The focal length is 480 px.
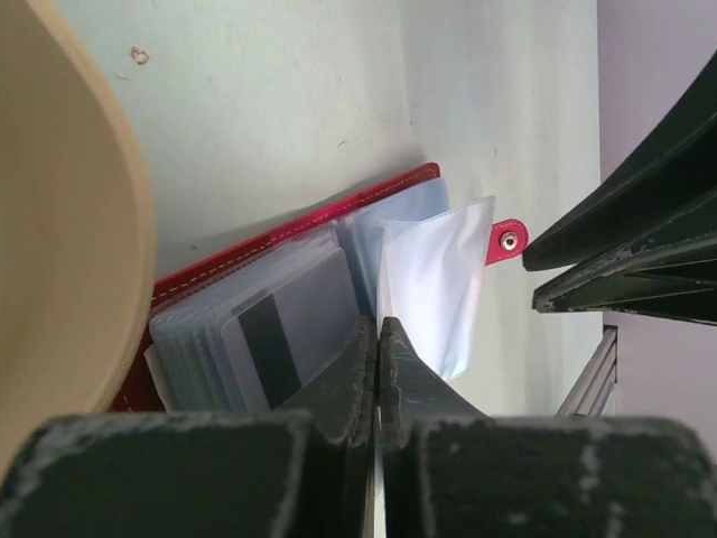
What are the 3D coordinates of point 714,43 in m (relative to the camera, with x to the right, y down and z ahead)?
(0.378, -0.240, 0.487)

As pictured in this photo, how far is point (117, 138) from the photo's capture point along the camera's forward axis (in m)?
0.067

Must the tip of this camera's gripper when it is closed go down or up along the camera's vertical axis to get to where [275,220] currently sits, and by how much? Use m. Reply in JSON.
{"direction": "up", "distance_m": 0.033}

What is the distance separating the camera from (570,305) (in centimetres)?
18.0

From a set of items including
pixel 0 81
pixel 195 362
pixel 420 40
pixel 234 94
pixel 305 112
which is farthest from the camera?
pixel 420 40

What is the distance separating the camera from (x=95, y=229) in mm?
73

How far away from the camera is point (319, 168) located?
164 millimetres

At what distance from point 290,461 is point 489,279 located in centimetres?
26.0

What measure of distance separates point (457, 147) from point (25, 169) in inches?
7.87

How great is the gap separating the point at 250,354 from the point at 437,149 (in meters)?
0.148

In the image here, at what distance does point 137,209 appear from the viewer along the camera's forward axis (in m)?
0.069

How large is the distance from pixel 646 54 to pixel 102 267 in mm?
631

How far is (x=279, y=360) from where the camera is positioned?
0.416ft

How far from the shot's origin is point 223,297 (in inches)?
4.54

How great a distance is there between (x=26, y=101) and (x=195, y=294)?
57mm

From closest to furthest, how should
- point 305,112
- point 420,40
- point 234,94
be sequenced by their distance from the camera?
1. point 234,94
2. point 305,112
3. point 420,40

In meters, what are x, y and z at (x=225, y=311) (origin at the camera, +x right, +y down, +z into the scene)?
(-0.031, 0.010, 0.114)

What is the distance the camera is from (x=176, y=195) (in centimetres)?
12.3

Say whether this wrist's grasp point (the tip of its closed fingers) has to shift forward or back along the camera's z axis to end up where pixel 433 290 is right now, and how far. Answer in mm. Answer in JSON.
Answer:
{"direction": "forward", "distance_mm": 40}

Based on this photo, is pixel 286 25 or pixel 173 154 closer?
pixel 173 154

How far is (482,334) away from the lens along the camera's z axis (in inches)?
10.82

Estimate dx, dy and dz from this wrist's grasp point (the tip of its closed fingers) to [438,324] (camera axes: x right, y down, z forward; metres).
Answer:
(0.027, 0.005, 0.048)

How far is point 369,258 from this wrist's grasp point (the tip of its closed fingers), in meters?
0.026

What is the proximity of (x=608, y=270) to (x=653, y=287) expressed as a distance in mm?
26

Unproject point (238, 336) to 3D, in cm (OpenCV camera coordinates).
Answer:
(-2.8, 1.6, 11.6)

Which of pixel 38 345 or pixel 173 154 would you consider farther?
pixel 173 154

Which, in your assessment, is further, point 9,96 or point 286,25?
point 286,25
